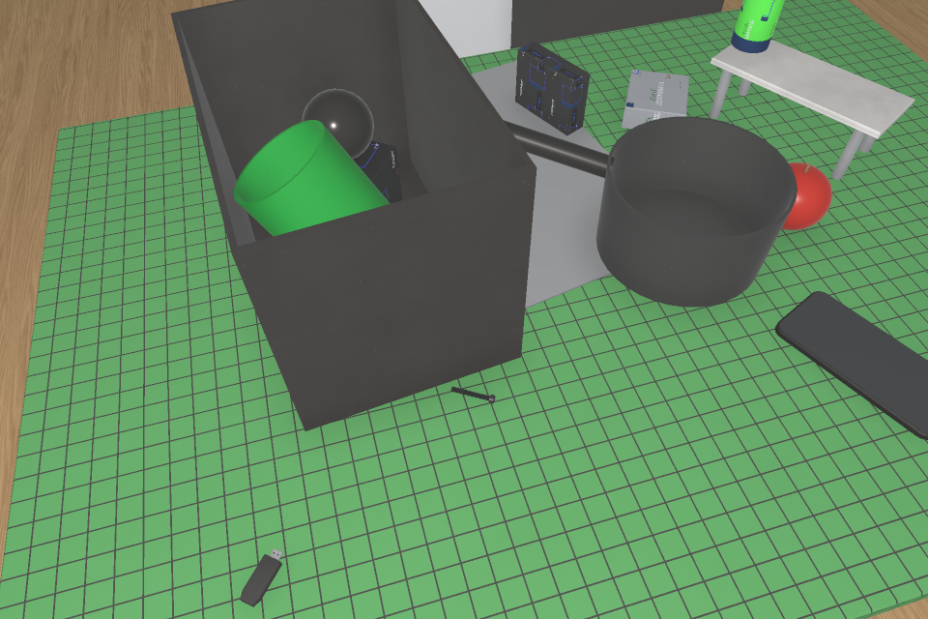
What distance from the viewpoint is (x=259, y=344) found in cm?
64.0

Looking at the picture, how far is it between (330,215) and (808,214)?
1.540 ft

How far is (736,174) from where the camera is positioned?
704mm

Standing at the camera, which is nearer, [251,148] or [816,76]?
[251,148]

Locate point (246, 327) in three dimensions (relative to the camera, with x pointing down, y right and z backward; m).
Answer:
(0.017, -0.207, -0.653)

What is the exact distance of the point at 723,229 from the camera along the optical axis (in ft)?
2.341

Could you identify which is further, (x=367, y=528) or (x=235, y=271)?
(x=235, y=271)

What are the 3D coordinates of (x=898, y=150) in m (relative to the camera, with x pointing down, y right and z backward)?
(-0.184, 0.502, -0.795)

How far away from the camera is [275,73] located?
0.654 meters

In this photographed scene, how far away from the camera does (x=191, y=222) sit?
0.742m

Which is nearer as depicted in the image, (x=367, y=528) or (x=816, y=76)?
(x=367, y=528)

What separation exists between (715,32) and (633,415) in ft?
2.091

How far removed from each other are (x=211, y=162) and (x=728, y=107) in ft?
2.130

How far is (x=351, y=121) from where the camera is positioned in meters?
0.621

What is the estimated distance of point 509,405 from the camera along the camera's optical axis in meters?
0.595

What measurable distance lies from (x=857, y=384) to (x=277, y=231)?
1.643ft

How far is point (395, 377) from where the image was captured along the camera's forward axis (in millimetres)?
572
